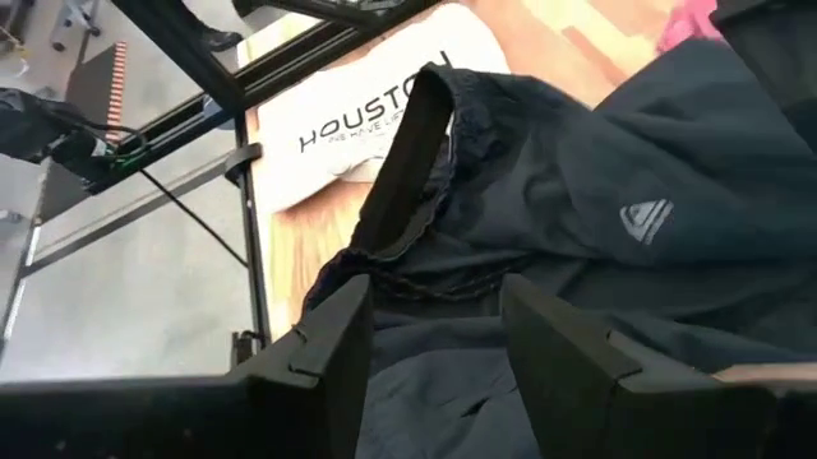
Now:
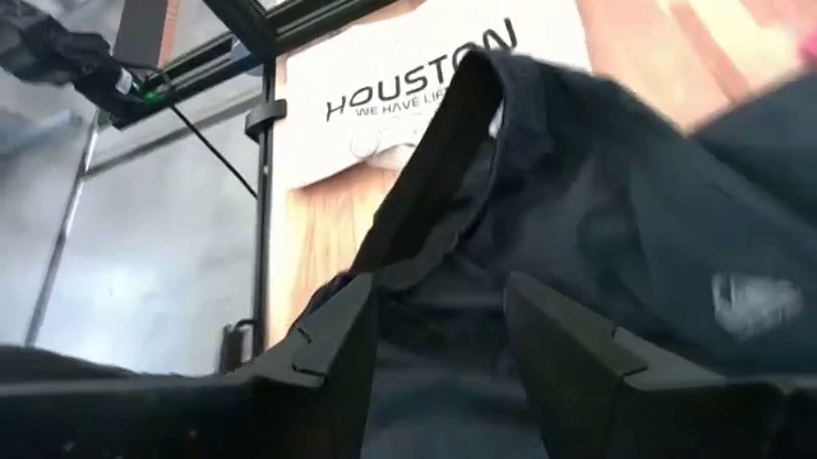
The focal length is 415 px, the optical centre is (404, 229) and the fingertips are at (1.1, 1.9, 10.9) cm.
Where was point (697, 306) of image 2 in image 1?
[615, 231]
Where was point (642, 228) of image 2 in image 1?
[570, 185]
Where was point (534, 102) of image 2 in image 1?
[478, 103]
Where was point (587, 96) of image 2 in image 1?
[518, 91]
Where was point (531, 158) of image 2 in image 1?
[483, 147]
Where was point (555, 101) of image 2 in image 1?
[494, 100]
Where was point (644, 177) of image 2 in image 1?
[567, 146]
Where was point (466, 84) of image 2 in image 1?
[425, 95]
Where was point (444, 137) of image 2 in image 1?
[412, 141]
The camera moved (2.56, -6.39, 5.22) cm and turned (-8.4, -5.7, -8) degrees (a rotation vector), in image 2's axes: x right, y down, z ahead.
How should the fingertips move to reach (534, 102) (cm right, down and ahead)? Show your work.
In image 1: (478, 103)
Lens distortion: small
Without the rotation = (478, 103) rotated by (8.4, 5.7, 8) degrees = (550, 45)
Parallax in y = 45 − 102 = -57 px
Pixels from centre = 45 − 229 = -184 px
Depth = (focal length × move down − pixels from centre × move ahead) / parallax = (415 × (-6.39) − (-184) × 5.22) / (-57) = (-2651.85 − (-960.48)) / (-57) = -1691.37 / (-57) = 29.7 cm
Right of the camera = (x − centre x) × depth / focal length = (534 − 404) × 29.7 / 415 = 9.3 cm
Down from the camera = (y − centre y) × depth / focal length = (102 − 229) × 29.7 / 415 = -9.1 cm
Offset = (right, down, depth) − fingertips = (9.3, -9.1, 29.7) − (1.1, 1.9, 10.9) = (8.2, -11.0, 18.8) cm
Between the fingers? no
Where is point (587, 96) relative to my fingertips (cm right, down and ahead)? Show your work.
In image 1: (518, 91)
Lens distortion: small
Without the rotation = (518, 91) rotated by (8.4, 5.7, 8) degrees = (597, 35)
Parallax in y = 35 − 96 = -61 px
Pixels from centre = 35 − 229 = -194 px
Depth = (focal length × move down − pixels from centre × move ahead) / parallax = (415 × (-6.39) − (-194) × 5.22) / (-61) = (-2651.85 − (-1012.68)) / (-61) = -1639.17 / (-61) = 26.9 cm
Right of the camera ≈ 12.0 cm
Down from the camera ≈ -8.7 cm
Offset = (right, down, depth) − fingertips = (12.0, -8.7, 26.9) − (1.1, 1.9, 10.9) = (10.9, -10.6, 16.0) cm
Between the fingers? no
